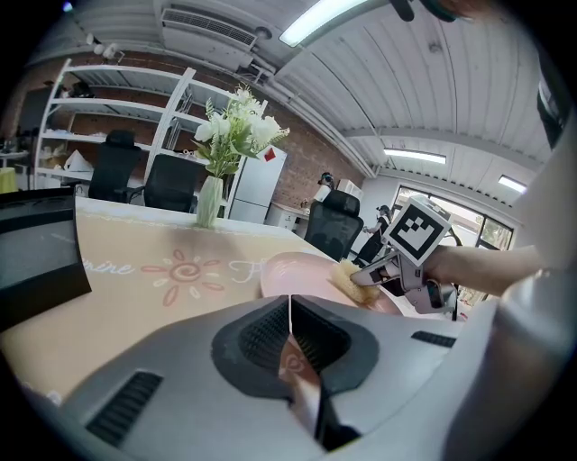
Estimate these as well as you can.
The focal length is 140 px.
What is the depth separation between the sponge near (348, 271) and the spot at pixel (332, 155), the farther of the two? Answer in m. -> 2.715 m, approximately.
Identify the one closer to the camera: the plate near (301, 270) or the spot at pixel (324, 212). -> That's the plate near (301, 270).
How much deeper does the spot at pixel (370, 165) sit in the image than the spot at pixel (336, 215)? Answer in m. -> Approximately 2.421 m.
